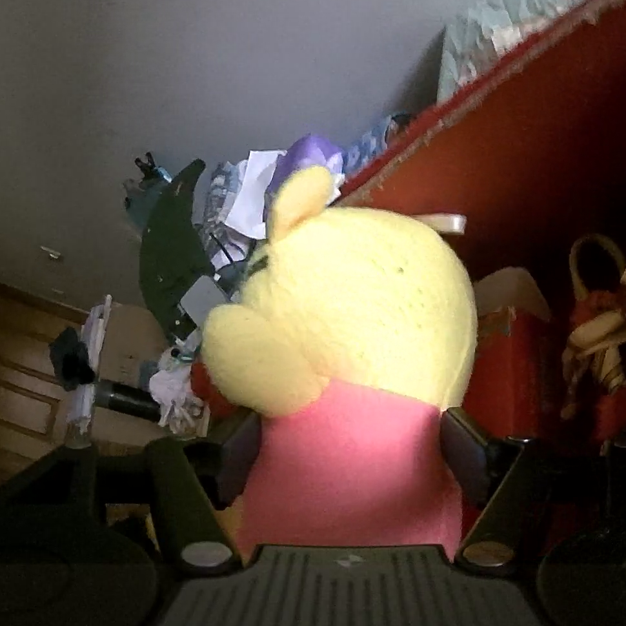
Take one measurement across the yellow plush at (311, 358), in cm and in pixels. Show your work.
Actual span ≈ 7.8 cm
Endpoints: (203, 359), (472, 357)
Apparent span = √((472 − 203)² + (359 − 357)²) = 269 px
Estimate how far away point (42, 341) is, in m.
2.05
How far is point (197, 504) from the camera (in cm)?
6.8
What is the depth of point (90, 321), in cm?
109.0
